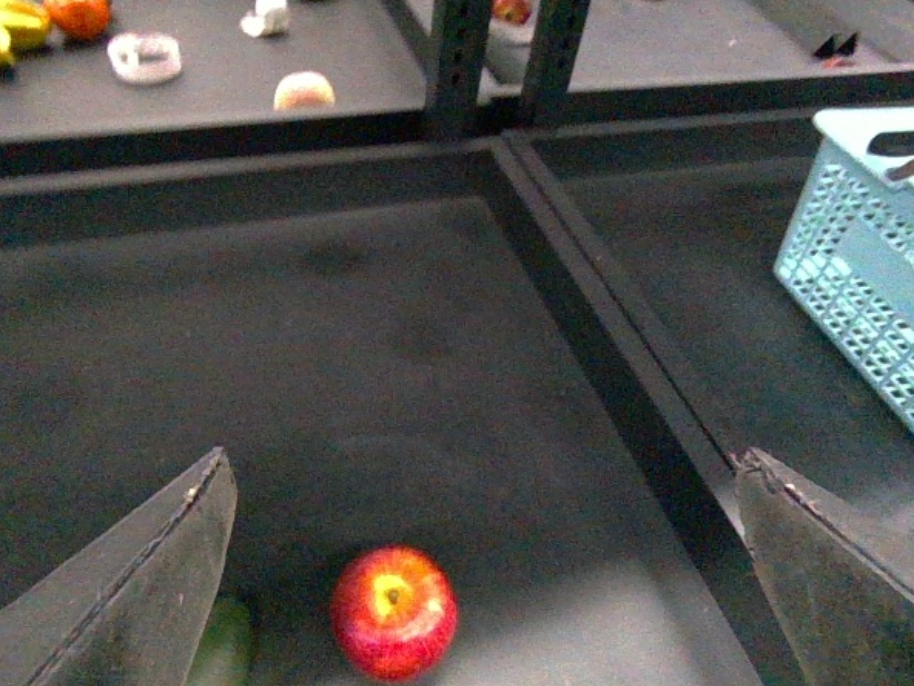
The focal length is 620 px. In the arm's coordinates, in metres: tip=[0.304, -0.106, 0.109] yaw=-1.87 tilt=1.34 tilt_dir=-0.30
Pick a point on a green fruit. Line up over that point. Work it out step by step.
Green fruit: at (222, 646)
Where the gripper would land: below the picture
Gap right in the picture ≈ -0.108 m
Gap up in the picture ≈ 0.070 m
Picture right, in the arm's axes = (cos(yaw), sin(yaw)) = (cos(-1.87), sin(-1.87)) = (-0.295, -0.956)
Picture up, in the arm's axes = (-sin(yaw), cos(yaw)) = (0.956, -0.295)
Move = gap right * picture right + gap up * picture up = -0.108 * (-0.295, -0.956) + 0.070 * (0.956, -0.295) = (0.099, 0.083) m
Target = tip + move = (0.304, -0.106) + (0.099, 0.083) = (0.403, -0.023) m
Length of the move = sqrt(0.099^2 + 0.083^2) = 0.129 m
Lined up already (within 0.02 m)? 0.129 >= 0.02, so no
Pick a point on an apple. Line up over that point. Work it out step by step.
Apple: at (393, 612)
Where the gripper would land: below the picture
Gap right in the picture ≈ -0.010 m
Gap up in the picture ≈ 0.090 m
Picture right, in the arm's axes = (cos(yaw), sin(yaw)) = (cos(-1.87), sin(-1.87)) = (-0.295, -0.956)
Picture up, in the arm's axes = (-sin(yaw), cos(yaw)) = (0.956, -0.295)
Move = gap right * picture right + gap up * picture up = -0.010 * (-0.295, -0.956) + 0.090 * (0.956, -0.295) = (0.089, -0.017) m
Target = tip + move = (0.304, -0.106) + (0.089, -0.017) = (0.393, -0.123) m
Length of the move = sqrt(0.089^2 + (-0.017)^2) = 0.091 m
Lined up already (within 0.02 m)? 0.091 >= 0.02, so no
